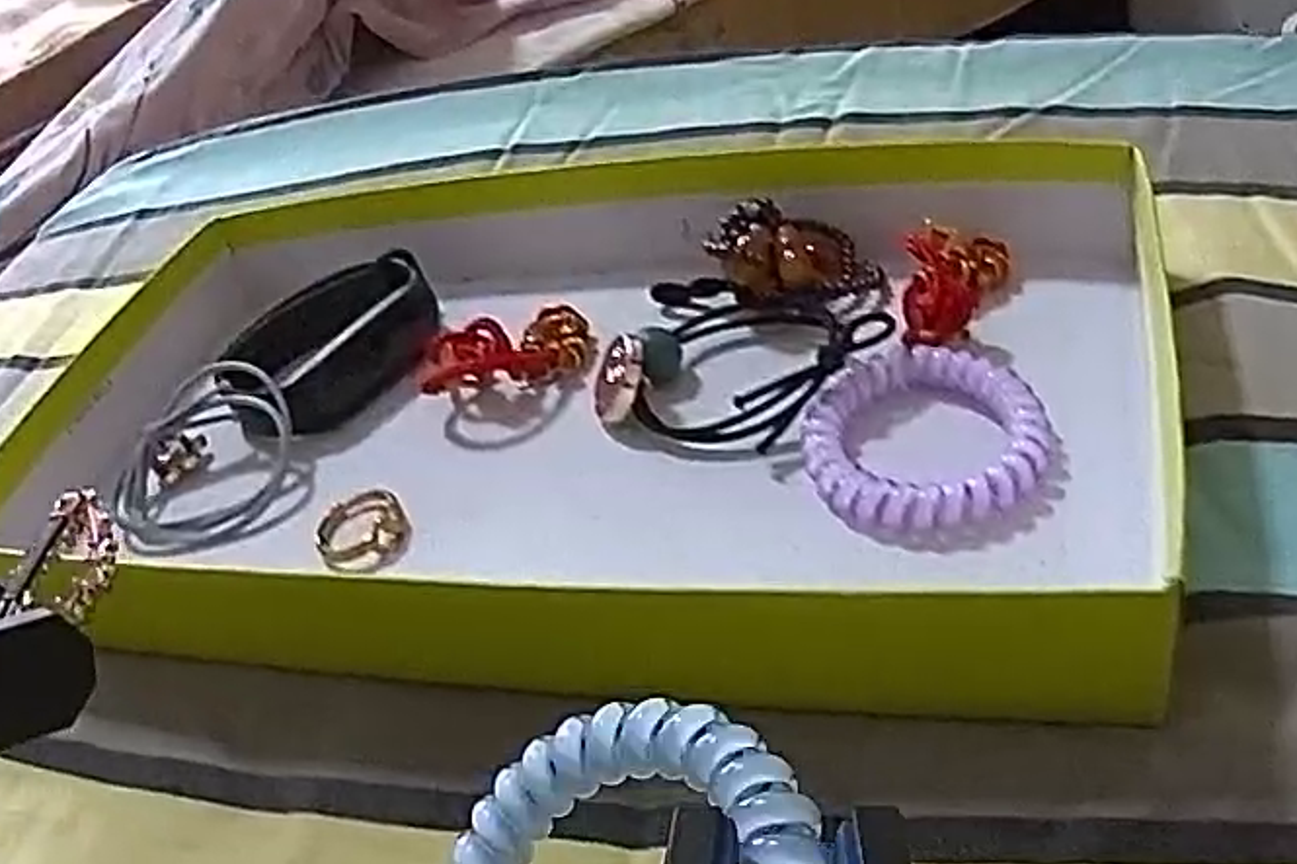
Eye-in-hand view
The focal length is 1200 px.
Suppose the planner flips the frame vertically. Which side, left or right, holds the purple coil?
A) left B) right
B

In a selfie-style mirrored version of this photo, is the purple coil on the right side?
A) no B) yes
A

